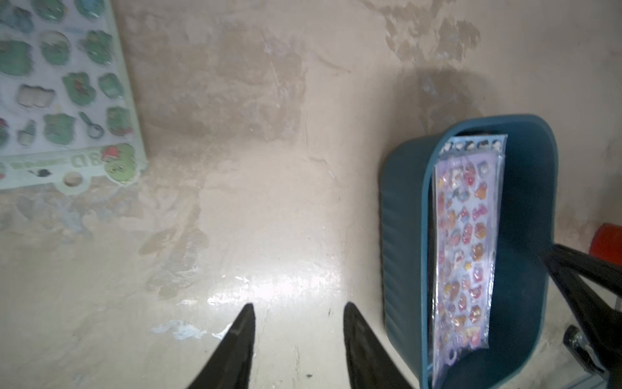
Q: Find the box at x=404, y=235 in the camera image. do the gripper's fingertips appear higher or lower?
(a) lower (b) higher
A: (a)
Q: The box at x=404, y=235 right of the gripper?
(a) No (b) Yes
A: (b)
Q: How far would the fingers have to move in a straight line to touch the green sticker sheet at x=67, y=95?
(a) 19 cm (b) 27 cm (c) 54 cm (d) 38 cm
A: (a)
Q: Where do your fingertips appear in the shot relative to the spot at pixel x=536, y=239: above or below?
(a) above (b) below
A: (b)
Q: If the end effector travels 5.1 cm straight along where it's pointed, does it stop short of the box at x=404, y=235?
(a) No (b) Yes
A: (b)
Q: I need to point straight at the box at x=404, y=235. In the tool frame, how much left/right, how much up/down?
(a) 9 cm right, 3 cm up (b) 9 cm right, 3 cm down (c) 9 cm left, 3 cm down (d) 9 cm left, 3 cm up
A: (b)
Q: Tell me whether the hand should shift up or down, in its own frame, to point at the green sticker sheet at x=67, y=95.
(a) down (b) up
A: (b)
